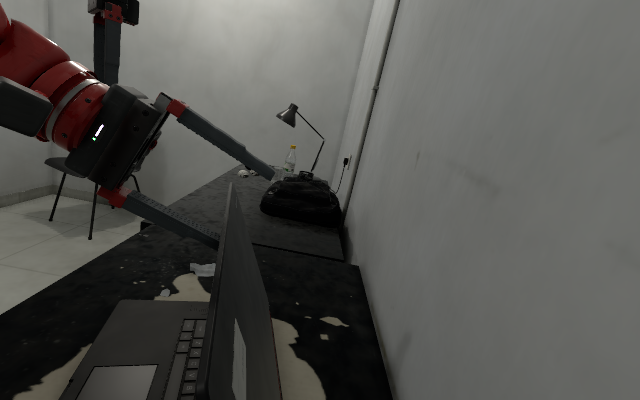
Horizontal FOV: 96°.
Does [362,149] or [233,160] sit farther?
[233,160]

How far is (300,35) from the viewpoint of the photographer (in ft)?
7.447

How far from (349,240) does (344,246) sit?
0.311ft

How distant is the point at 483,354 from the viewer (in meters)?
0.278

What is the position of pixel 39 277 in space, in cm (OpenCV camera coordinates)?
(-153.5, 42.4, 157.9)

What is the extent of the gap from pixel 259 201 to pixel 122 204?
3.218 ft

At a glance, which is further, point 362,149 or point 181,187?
point 181,187

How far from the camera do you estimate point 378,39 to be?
150.6cm

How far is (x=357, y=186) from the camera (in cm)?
119.7

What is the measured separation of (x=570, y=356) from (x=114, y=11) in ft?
2.141

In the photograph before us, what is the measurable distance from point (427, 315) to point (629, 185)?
28.0 centimetres

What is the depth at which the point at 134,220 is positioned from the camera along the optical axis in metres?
2.463

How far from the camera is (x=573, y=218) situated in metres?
0.215

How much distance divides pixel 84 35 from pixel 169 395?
9.783 feet

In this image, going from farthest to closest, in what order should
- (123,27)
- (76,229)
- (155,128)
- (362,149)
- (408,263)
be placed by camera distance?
1. (123,27)
2. (76,229)
3. (362,149)
4. (408,263)
5. (155,128)

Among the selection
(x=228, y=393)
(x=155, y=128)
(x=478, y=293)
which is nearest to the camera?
(x=228, y=393)

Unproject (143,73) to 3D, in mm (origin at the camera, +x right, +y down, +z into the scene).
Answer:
(-1437, -1030, 2350)

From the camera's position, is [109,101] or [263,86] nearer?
[109,101]

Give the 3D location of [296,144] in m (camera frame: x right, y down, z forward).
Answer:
(-0.203, -0.479, 2.489)

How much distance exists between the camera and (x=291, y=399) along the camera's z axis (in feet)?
1.332

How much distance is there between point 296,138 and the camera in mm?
2476

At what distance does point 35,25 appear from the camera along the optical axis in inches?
85.40

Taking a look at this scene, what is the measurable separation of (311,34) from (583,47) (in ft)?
7.750
